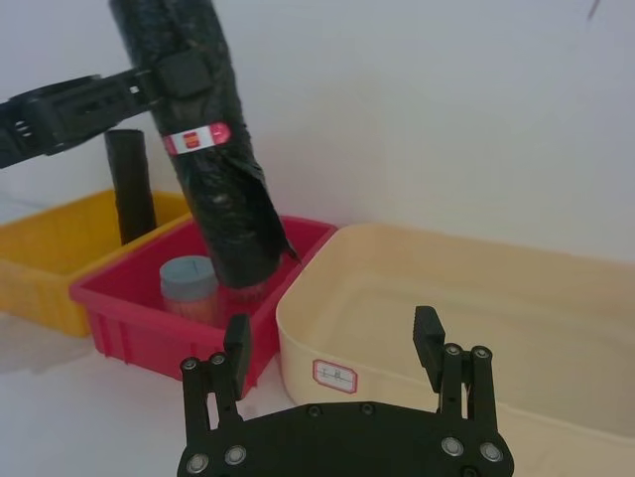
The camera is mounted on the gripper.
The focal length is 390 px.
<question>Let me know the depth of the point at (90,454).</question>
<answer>27.4 centimetres</answer>
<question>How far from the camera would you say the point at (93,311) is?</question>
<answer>32.5 centimetres</answer>
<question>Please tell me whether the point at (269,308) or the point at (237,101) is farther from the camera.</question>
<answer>the point at (269,308)</answer>
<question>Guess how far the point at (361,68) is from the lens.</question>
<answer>41.3 centimetres</answer>
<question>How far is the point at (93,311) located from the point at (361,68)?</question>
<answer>34.8 centimetres</answer>
